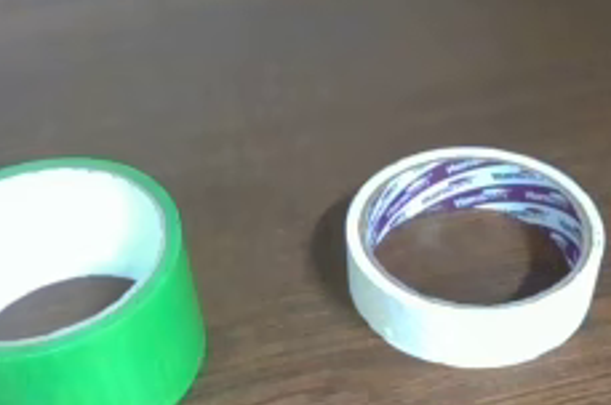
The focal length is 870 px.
[request] Which has fewer pixel columns between it and the image's left edge: the green tape roll seen at (57, 219) or the white tape roll seen at (449, 179)?
[reply] the green tape roll
[request] If the robot turns its camera a little to the right, does the green tape roll seen at (57, 219) move toward the middle of the view?
[reply] no
[request] If the camera panned left, would the white tape roll seen at (449, 179)'s distance from the centre of the view grow?
[reply] yes
